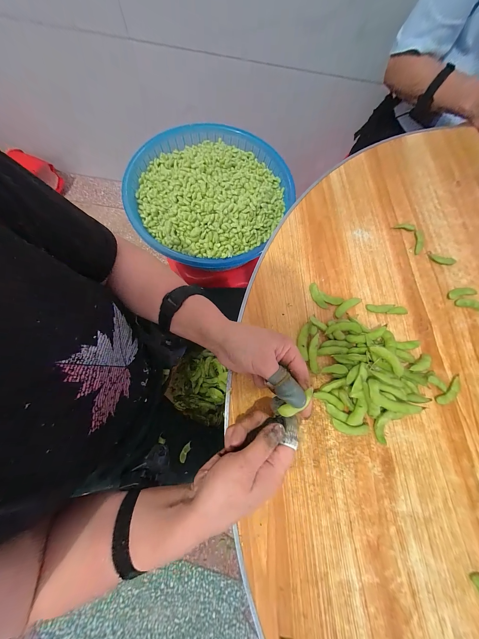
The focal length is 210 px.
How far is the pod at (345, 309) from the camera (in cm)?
33.3
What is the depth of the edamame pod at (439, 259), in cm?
36.8
